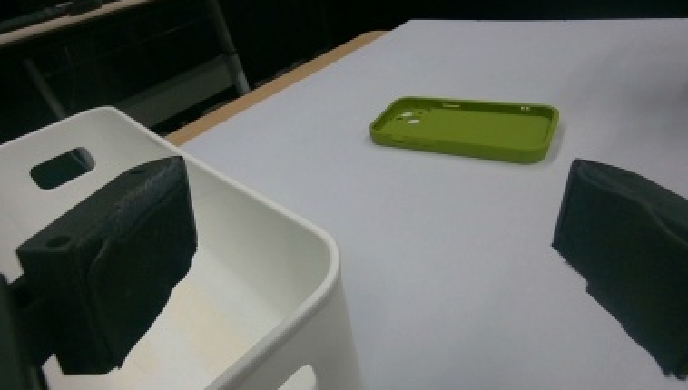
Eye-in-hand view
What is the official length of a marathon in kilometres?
A marathon is officially 42.195 kilometres long.
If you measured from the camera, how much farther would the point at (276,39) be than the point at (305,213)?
2.166m
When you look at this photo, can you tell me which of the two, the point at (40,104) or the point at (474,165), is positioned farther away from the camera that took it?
the point at (40,104)
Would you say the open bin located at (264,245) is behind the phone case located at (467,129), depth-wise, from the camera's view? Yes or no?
no
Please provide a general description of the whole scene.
A green phone case lies on a white tabletop, with an open white bin to the left. Two dark gripper fingers extend into view from the left and right sides. The background beyond the table is mostly dark.
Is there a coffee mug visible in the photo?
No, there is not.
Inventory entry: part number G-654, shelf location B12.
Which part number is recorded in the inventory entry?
The recorded part number is G-654.
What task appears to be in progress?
Possibly picking up an item to place in a container.
